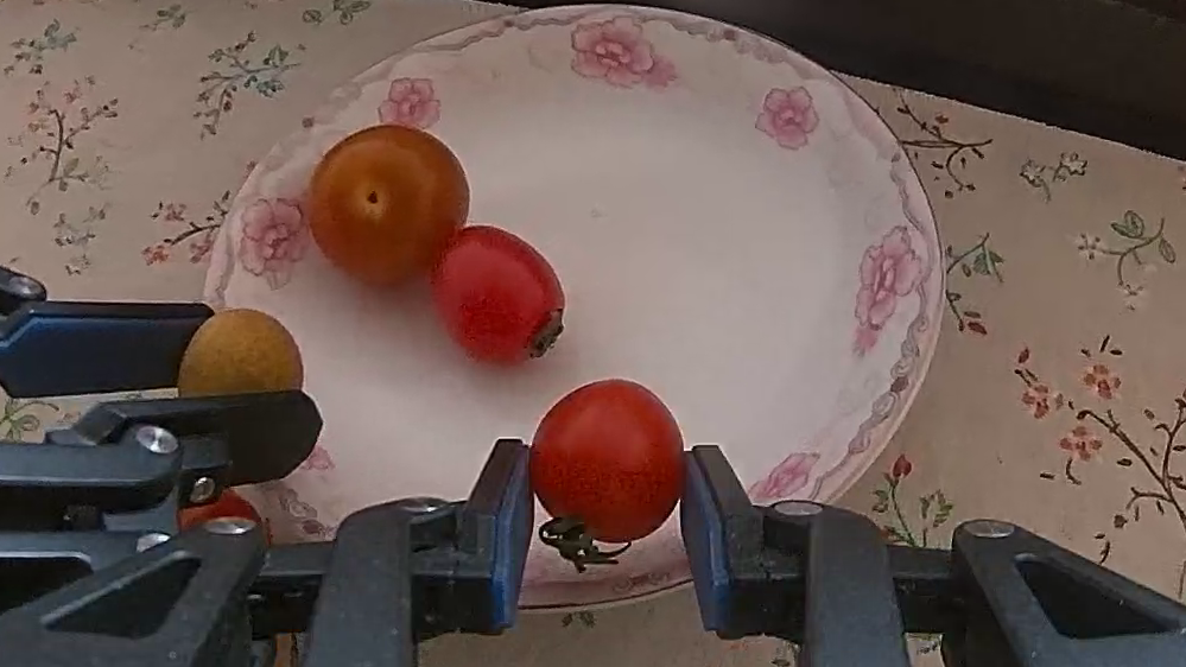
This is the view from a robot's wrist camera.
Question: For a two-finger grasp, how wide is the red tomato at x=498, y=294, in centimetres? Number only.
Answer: 3.4

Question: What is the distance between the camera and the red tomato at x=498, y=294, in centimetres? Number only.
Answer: 20.4

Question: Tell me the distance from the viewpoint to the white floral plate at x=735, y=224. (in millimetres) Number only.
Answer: 238

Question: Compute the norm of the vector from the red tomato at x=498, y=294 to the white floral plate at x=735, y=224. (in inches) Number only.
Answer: 2.8

